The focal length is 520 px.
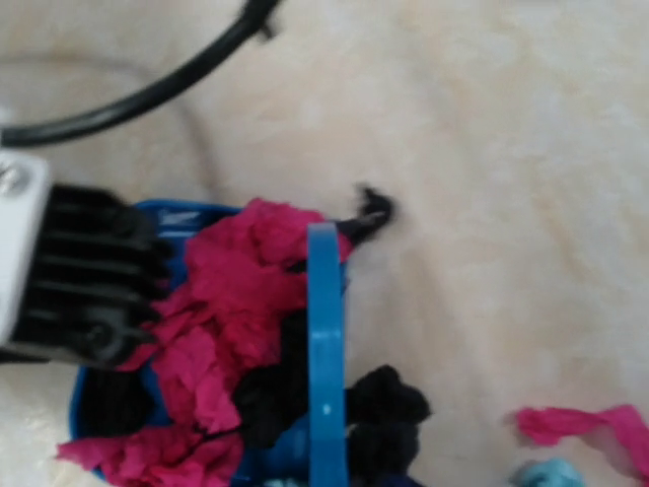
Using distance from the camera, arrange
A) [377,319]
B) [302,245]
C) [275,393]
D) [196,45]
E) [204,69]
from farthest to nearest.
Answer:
[196,45] > [377,319] > [302,245] > [275,393] > [204,69]

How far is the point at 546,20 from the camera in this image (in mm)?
289

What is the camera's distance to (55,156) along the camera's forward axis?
0.755ft

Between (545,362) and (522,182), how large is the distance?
0.305ft

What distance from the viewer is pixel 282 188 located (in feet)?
0.79

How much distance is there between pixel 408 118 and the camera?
0.26 metres

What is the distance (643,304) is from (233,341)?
217 mm

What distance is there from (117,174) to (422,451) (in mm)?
190

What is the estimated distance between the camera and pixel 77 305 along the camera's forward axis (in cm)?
8.9

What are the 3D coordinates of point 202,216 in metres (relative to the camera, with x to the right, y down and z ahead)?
(-0.051, -0.012, 0.222)

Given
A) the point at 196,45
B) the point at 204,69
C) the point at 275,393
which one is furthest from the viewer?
the point at 196,45

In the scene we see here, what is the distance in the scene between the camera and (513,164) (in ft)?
0.86

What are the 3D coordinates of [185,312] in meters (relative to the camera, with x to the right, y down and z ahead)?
(-0.053, 0.027, 0.198)

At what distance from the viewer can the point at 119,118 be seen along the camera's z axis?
0.09 metres

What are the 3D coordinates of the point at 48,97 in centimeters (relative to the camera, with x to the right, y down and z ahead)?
(-13.6, -7.3, 23.7)

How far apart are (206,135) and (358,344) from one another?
121 mm

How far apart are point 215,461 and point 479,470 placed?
0.12 m

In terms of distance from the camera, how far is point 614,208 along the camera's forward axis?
264 mm

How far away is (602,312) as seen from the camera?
0.25 meters

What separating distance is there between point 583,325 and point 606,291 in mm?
24

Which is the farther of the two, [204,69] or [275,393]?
[275,393]

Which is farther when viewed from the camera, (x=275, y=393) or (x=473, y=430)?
(x=473, y=430)
